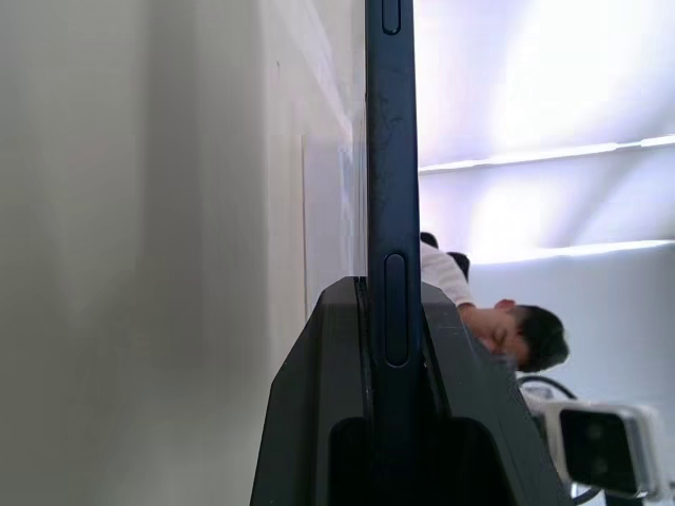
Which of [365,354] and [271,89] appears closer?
[365,354]

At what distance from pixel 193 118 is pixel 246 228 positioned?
5.1cm

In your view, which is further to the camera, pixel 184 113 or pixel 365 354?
pixel 184 113

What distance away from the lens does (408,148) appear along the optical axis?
69mm

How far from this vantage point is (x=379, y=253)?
6.7 cm

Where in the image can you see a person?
[506,322]

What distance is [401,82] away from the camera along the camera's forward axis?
70 millimetres

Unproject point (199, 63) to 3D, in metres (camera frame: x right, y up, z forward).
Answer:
(-0.050, 0.069, 0.150)

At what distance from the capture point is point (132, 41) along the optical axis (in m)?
0.114

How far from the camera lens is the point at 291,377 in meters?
0.065

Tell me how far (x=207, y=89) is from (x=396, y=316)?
0.128m

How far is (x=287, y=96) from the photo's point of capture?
0.242 meters

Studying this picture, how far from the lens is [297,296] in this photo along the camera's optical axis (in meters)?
0.238

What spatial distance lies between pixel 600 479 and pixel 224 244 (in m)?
0.225

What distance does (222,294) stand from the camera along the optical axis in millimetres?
151

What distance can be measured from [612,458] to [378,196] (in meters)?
0.229

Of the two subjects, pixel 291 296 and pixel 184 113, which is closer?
pixel 184 113

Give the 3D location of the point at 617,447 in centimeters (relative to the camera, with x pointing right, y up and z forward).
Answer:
(14.5, -10.0, 21.0)
